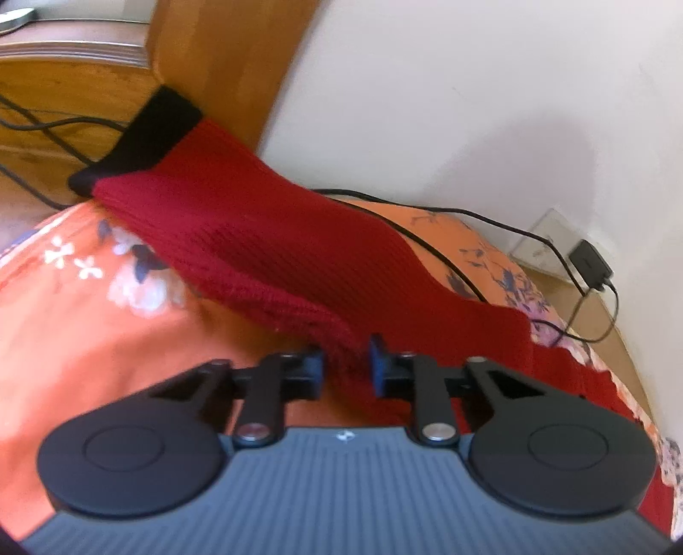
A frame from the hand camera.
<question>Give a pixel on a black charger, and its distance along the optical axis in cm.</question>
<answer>(x=591, y=261), 37.0 cm</answer>
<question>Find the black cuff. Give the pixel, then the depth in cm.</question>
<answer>(x=150, y=137), 17.3 cm</answer>
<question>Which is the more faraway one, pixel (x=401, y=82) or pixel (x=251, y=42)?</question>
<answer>Pixel (x=401, y=82)</answer>
